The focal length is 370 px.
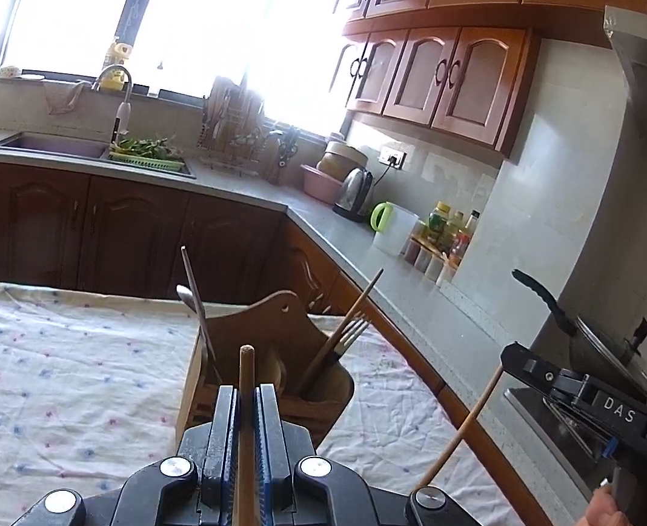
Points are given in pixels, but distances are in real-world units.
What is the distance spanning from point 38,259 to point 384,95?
1.48 metres

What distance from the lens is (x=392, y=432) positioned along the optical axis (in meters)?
0.51

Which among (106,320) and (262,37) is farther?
(262,37)

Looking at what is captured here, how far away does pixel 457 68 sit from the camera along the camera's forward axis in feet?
3.56

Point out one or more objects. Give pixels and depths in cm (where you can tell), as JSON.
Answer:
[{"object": "wooden chopstick", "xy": [246, 485]}, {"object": "wooden utensil holder", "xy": [260, 351]}, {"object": "cloth-covered bench", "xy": [30, 388], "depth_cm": 29.7}]

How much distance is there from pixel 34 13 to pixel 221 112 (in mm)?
1191

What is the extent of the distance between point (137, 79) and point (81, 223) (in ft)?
2.81

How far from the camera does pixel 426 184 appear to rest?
5.169 feet

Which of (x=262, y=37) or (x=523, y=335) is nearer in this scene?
(x=523, y=335)

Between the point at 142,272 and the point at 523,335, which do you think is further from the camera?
the point at 142,272

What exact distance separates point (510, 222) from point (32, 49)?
2160 millimetres

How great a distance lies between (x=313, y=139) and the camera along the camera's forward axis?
185.3 cm

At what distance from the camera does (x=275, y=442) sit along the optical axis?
8.6cm

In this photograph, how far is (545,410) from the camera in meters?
0.63

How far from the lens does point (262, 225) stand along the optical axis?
4.529 feet

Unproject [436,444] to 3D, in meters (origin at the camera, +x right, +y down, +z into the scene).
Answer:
(0.188, 0.271, 0.515)

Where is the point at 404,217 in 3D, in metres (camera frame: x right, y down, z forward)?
(0.282, -0.158, 1.266)

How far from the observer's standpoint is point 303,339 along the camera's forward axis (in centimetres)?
36.6
